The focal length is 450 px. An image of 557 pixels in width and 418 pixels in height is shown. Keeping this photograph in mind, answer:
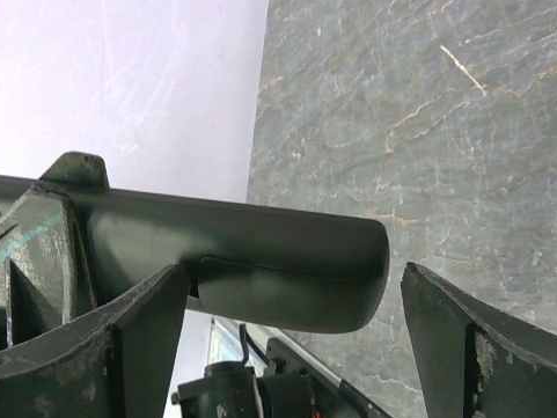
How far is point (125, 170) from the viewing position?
0.673 metres

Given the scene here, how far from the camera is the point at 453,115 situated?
364 millimetres

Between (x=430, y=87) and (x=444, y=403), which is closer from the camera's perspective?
(x=444, y=403)

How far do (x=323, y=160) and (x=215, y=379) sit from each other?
26.2 cm

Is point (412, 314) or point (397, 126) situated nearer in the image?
point (412, 314)

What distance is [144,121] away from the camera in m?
0.673

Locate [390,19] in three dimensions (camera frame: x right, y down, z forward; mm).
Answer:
(109, -183, 436)

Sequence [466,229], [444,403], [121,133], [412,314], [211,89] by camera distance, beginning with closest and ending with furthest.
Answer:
[444,403] < [412,314] < [466,229] < [121,133] < [211,89]

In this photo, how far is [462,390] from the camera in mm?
96

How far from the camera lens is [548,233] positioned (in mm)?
290

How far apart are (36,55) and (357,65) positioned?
415mm

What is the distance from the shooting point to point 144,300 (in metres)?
0.114

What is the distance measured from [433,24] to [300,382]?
38.4cm

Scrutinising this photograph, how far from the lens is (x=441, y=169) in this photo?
371 millimetres

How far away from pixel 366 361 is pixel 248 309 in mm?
327

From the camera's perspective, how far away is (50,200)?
0.477ft

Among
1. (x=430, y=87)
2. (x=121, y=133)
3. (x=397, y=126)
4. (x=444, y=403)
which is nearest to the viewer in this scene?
(x=444, y=403)

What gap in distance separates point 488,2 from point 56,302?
356 mm

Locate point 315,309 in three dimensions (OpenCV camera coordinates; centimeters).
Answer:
(1.2, 3.3, 14.7)

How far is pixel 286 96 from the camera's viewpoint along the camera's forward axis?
60.6 centimetres

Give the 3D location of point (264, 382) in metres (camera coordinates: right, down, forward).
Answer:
(-0.015, 0.188, 0.484)

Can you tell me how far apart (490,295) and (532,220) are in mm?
64

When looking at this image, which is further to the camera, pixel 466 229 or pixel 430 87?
pixel 430 87
